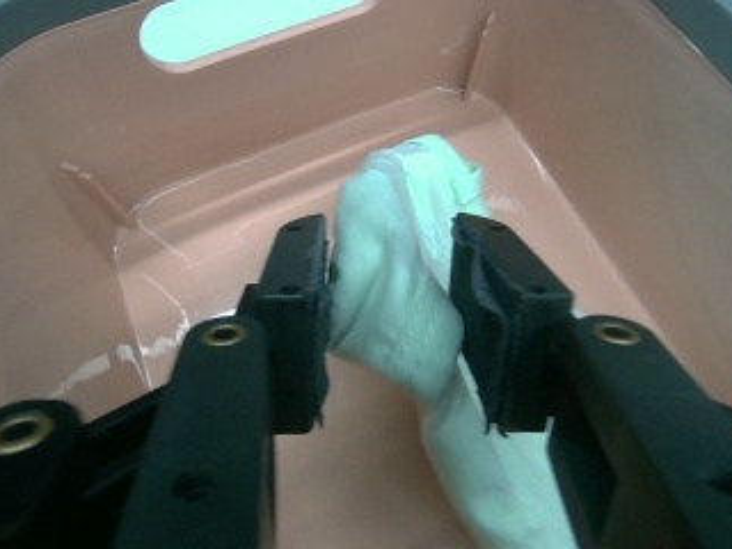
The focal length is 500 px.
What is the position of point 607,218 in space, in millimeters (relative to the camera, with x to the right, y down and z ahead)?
(90, -21, 186)

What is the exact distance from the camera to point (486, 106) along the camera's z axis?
218 mm

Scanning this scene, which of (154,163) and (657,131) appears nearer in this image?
(657,131)

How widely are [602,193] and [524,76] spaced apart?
0.055 metres

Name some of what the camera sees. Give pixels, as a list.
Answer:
- crumpled pale green cloth [396,300]

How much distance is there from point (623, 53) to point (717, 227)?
0.059m

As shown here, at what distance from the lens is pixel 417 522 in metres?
0.164

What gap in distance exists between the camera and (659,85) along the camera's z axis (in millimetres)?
146

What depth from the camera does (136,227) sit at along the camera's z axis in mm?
198

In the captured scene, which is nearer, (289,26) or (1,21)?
(1,21)

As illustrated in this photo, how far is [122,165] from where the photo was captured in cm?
18.2

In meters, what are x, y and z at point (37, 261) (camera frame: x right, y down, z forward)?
(-0.096, -0.004, 0.142)

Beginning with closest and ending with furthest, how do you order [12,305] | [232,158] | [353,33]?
[12,305] < [353,33] < [232,158]

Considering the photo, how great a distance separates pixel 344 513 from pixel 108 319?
10.5cm

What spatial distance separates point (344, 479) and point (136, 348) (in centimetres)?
8.9

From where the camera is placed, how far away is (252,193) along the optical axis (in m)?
0.205

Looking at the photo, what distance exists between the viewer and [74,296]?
156mm

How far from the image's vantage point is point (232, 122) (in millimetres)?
190
